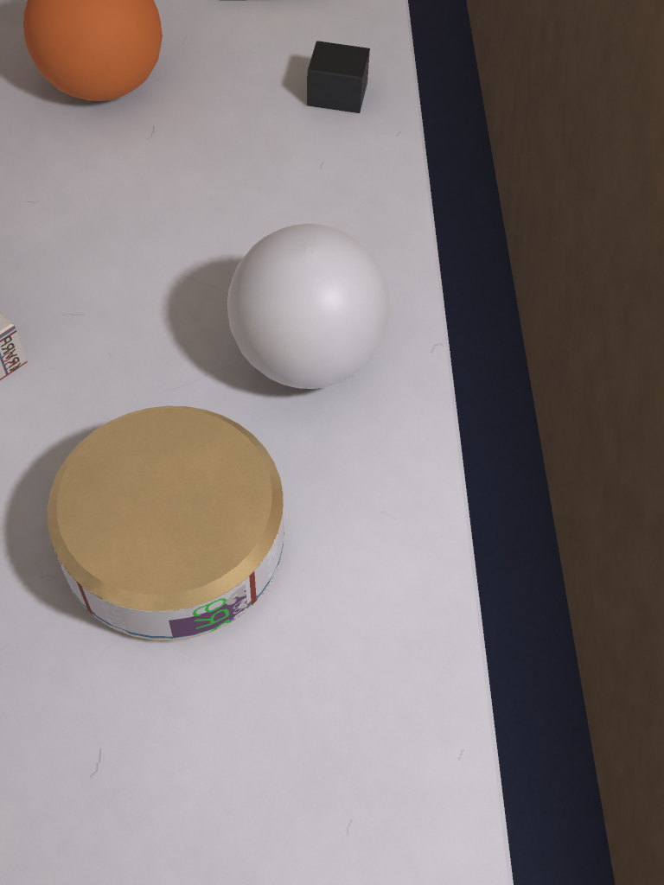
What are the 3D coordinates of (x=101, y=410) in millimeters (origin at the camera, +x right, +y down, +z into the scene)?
(-96, -13, 438)

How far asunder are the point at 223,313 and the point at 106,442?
4.14 inches

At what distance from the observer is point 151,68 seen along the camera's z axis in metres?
0.53

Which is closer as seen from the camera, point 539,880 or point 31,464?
point 31,464

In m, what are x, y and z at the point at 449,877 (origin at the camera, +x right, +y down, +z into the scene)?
(0.038, 0.142, 0.343)

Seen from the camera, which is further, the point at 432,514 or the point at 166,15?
the point at 166,15

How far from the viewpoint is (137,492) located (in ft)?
1.24

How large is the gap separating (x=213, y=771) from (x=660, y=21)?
0.85 meters

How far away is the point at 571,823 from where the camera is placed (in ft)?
3.78

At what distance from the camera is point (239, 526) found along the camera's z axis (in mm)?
371

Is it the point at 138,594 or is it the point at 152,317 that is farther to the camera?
the point at 152,317

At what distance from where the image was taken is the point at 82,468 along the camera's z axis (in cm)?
38.2

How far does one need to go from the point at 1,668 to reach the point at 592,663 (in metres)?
0.93

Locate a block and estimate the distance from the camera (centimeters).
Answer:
[337,77], 52.7 centimeters

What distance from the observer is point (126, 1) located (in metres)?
0.50

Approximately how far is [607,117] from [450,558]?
847 mm

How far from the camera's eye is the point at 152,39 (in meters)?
0.52

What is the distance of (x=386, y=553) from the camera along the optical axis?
406mm
